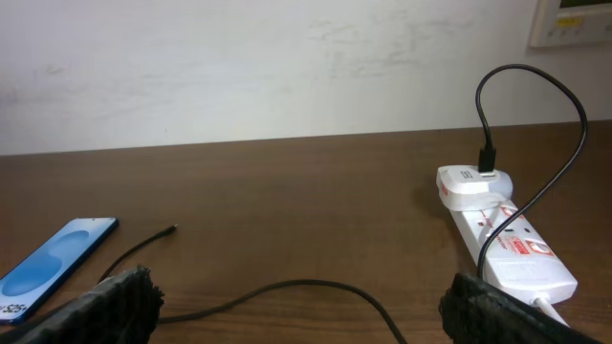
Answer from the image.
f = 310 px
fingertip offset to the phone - left: 0.299 m; down: 0.181 m; forward: 0.179 m
